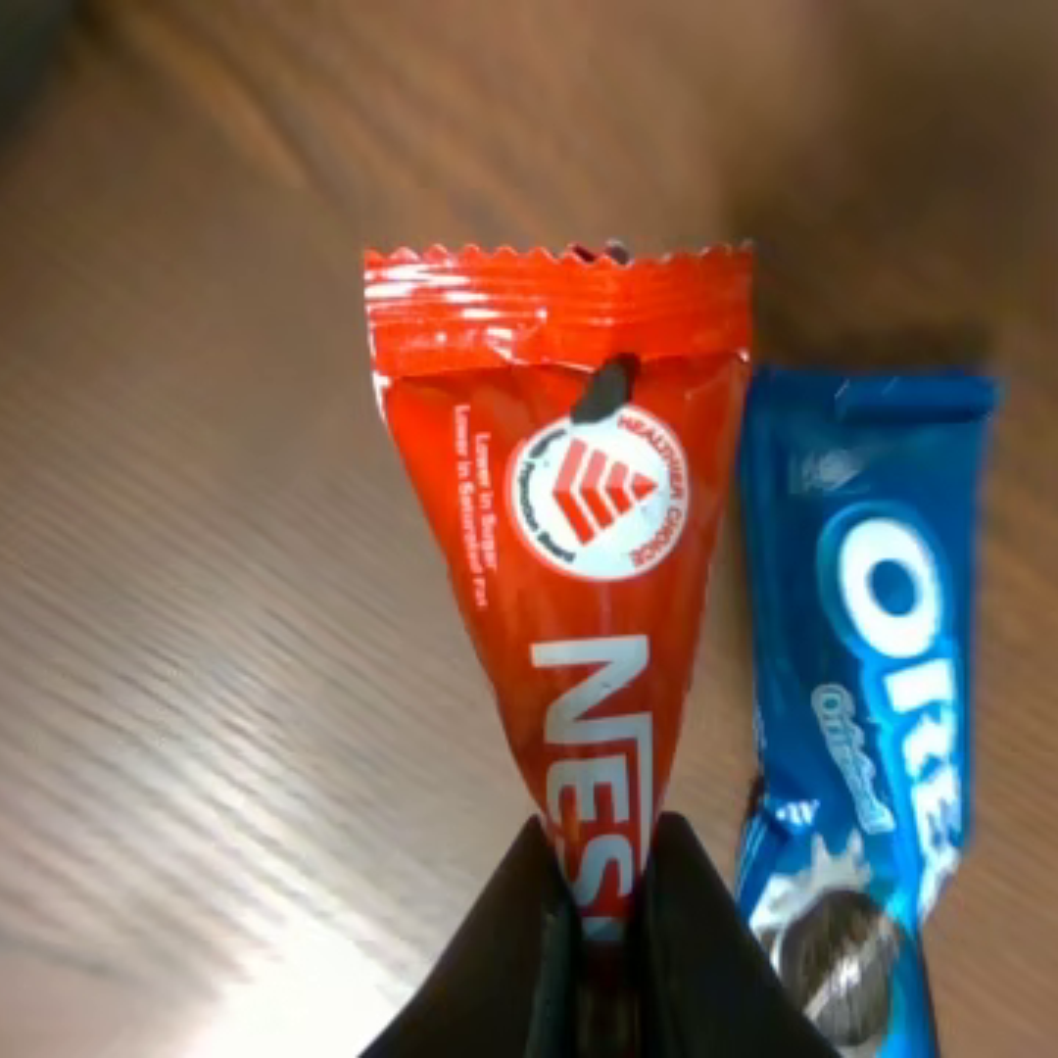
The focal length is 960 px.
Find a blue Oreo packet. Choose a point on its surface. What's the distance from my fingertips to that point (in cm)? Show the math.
Where the fingertips would meet: pixel (585, 868), depth ~ 9.5 cm
Blue Oreo packet: pixel (865, 442), depth ~ 21.1 cm
Forward = object depth - fingertip depth = 21.1 - 9.5 = 11.6 cm
Right of the fingertips ~ 6.1 cm
Down from the fingertips ~ -5.3 cm
Distance = sqrt(forward**2 + right**2 + down**2) = sqrt(11.6**2 + 6.1**2 + (-5.3)**2) = 14.1 cm
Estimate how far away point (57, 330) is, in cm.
22.3
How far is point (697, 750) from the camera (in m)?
0.234
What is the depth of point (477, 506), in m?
0.078
